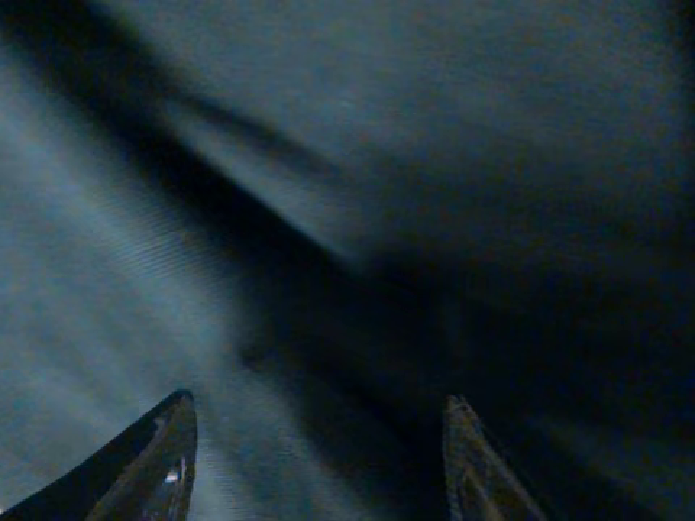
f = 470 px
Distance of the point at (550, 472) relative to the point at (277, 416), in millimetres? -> Roughly 64 mm in a straight line.
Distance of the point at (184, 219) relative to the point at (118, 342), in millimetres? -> Roughly 41 mm in a straight line.
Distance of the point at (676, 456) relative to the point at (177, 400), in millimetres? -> Roughly 101 mm in a straight line.
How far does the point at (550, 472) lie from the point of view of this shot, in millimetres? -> 106 mm, roughly.
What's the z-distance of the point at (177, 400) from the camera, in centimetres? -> 8.4 cm, roughly.
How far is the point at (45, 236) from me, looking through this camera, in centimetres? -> I'd estimate 12.5 cm.
